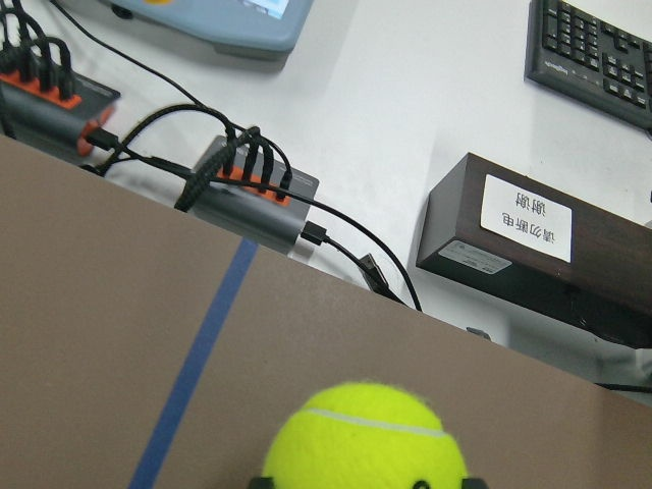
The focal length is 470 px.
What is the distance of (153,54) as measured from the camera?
0.419m

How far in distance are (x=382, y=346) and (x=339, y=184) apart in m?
0.193

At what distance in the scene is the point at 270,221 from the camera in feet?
1.164

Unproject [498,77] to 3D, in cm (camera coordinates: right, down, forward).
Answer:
(19.2, -18.4, 52.3)

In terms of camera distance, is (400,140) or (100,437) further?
(400,140)

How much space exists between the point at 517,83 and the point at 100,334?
496 mm

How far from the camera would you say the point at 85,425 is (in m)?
0.215

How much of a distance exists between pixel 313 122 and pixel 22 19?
9.15 inches

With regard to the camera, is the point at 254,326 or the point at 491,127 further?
the point at 491,127

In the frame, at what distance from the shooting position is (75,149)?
34.3 centimetres

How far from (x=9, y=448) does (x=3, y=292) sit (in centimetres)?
7.1

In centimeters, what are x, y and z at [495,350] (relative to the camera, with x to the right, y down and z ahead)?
(10.2, 6.5, 28.2)

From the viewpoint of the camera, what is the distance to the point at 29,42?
315 mm

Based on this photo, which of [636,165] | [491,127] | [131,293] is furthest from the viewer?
[636,165]

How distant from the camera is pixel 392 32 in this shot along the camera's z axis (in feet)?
1.644

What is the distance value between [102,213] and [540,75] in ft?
1.597

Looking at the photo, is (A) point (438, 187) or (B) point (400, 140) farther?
(B) point (400, 140)

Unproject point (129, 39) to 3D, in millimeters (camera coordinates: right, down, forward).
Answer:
(-175, -181, 418)

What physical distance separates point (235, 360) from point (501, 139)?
0.380 meters

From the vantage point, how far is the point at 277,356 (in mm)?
248

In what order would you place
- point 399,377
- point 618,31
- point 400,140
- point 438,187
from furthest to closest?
point 618,31
point 400,140
point 438,187
point 399,377

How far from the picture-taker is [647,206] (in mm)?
514

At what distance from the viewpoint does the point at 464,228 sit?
356mm
